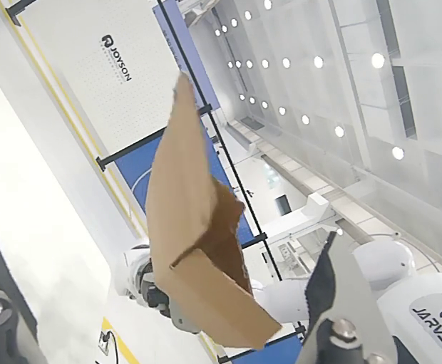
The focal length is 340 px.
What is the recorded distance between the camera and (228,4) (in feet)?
25.102

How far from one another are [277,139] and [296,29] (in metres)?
2.280

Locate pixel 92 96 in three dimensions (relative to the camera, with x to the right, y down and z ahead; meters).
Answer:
(-1.158, -0.779, 3.051)

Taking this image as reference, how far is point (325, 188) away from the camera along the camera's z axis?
7129 millimetres

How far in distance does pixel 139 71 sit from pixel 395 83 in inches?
162.06

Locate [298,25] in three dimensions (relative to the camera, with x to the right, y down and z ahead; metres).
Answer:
(1.374, -2.818, 6.733)

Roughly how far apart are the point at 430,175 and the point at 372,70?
1804 millimetres

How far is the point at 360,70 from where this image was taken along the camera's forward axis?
589.4 cm

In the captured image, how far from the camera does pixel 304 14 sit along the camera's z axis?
6511 millimetres

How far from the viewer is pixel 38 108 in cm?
241.7

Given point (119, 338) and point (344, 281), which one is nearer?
point (344, 281)

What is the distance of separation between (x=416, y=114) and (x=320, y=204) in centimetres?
211.4

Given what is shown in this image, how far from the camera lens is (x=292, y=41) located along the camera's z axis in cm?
706.5

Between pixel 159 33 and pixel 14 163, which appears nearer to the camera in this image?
pixel 14 163

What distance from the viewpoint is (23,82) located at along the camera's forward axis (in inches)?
93.63

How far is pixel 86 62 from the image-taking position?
295.1 centimetres

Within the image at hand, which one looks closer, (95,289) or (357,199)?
(95,289)
